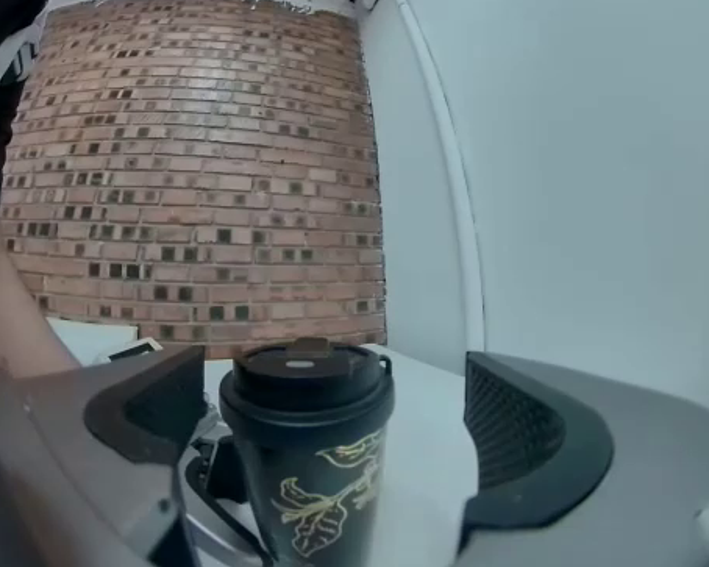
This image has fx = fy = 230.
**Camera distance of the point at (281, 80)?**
About 71.1 cm.

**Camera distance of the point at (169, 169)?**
About 57.1 cm.

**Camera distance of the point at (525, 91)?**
About 33.5 cm.

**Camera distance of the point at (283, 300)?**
About 74.7 cm.

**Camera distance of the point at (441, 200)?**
About 61.0 cm.

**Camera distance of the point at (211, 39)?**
About 56.7 cm.

